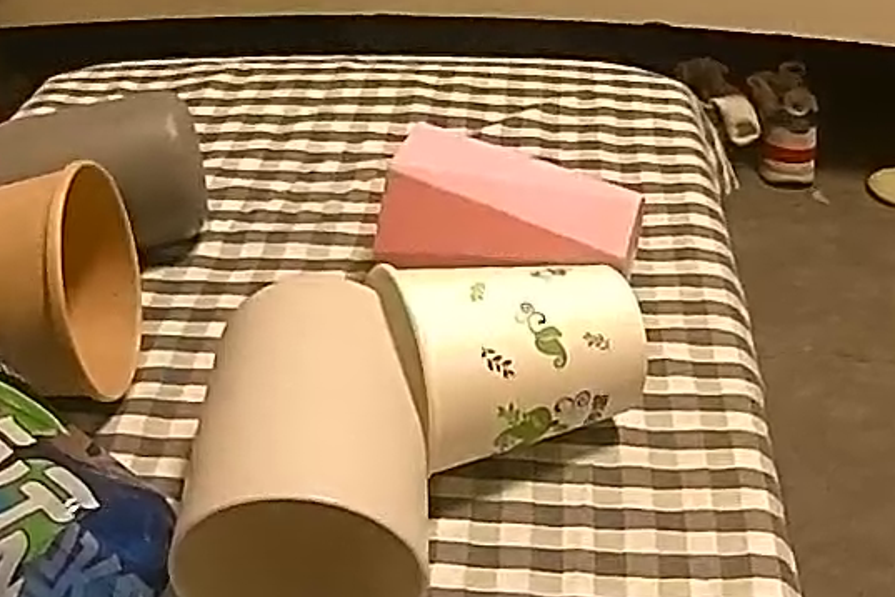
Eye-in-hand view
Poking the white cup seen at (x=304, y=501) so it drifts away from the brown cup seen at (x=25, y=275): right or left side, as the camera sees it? left
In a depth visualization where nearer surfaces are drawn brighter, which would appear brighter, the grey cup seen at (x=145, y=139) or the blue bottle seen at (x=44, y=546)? the blue bottle
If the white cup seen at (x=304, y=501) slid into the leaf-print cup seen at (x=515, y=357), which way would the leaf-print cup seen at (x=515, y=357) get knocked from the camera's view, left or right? right
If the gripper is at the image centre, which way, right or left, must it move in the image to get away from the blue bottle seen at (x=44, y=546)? right
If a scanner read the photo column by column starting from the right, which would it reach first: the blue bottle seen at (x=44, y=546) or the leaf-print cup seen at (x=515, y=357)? the leaf-print cup
